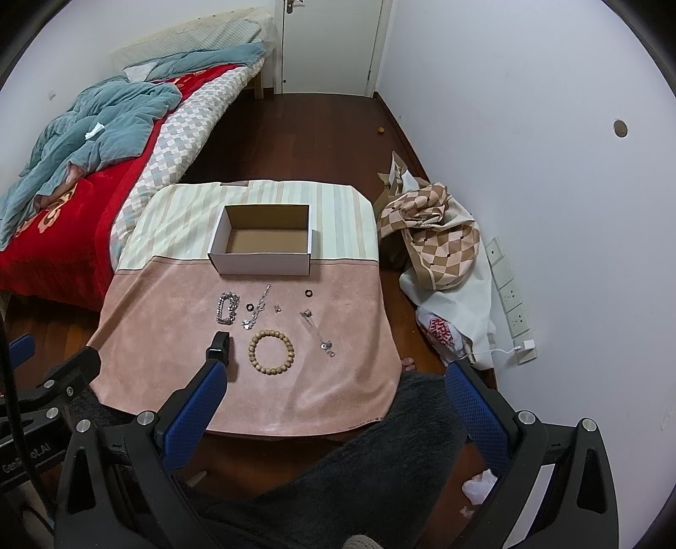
checking depth order, the point at <477, 254> or the point at <218, 130> nearer the camera? Reply in plain English. Answer: Measured from the camera, the closer of the point at <477, 254> and the point at <218, 130> is the point at <477, 254>.
Camera distance of the point at <224, 445> in mm? Roughly is fine. Reply in plain English. Answer: Measured from the camera, the point at <224, 445> is 688mm away.
Estimate depth: the point at <229, 178>. Use mm. Roughly is fine. Reply in plain English. Answer: Looking through the camera, the point at <229, 178> is about 1264mm away.
Report the depth value at the point at <294, 376>. Use mm. Roughly is fine. Reply in plain English. Answer: Looking through the camera, the point at <294, 376> is about 403mm away.
Along the viewing direction, how far away is the point at <230, 482> in mm? Roughly is fine. Reply in plain English. Answer: The point at <230, 482> lies at roughly 626mm from the camera.
